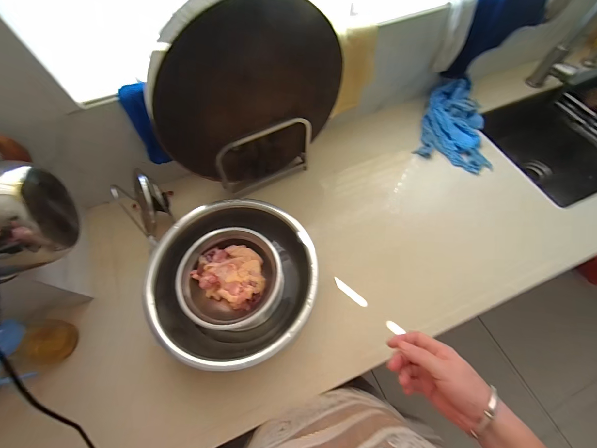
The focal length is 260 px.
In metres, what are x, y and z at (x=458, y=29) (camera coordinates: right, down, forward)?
(0.384, -0.466, 0.644)

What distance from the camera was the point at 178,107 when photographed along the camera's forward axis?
1.340 ft

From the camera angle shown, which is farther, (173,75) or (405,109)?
(405,109)

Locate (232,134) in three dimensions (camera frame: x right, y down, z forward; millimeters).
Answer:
(-126, -170, 498)

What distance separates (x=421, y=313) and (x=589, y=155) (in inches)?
36.94

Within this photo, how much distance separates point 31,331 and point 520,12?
132.4 cm

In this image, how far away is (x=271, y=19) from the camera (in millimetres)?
383

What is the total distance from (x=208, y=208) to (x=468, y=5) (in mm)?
741

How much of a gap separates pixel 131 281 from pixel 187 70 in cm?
48.1

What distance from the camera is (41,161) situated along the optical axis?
1.683 ft

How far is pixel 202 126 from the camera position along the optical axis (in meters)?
0.45

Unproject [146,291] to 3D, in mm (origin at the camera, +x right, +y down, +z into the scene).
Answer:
(-284, 125, 482)

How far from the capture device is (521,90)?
0.87m

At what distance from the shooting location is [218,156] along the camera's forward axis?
516 mm

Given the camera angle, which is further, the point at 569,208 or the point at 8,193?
the point at 569,208

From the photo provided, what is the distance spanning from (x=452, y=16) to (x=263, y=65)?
49.4 centimetres

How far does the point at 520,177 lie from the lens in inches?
26.89

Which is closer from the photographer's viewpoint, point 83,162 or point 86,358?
point 86,358

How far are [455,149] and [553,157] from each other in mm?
627

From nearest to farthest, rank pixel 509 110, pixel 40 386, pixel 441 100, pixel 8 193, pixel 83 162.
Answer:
pixel 8 193
pixel 40 386
pixel 83 162
pixel 441 100
pixel 509 110

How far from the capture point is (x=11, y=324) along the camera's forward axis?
1.329 feet

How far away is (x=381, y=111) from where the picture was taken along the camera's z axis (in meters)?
0.80

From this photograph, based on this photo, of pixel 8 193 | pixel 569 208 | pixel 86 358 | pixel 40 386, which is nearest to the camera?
pixel 8 193
